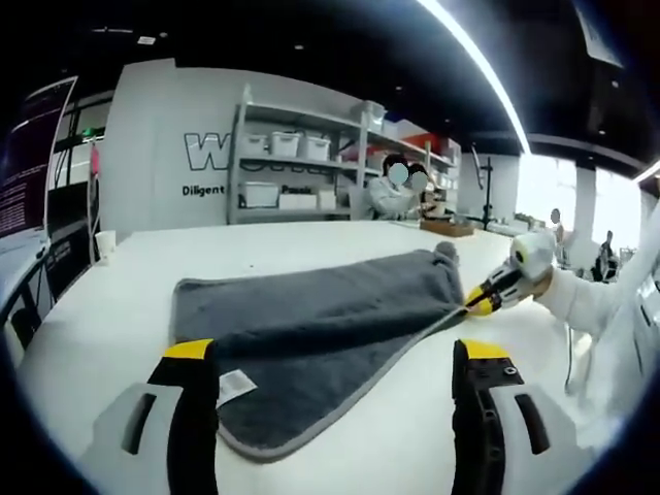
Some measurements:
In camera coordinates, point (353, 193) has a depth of 179.6 centimetres.
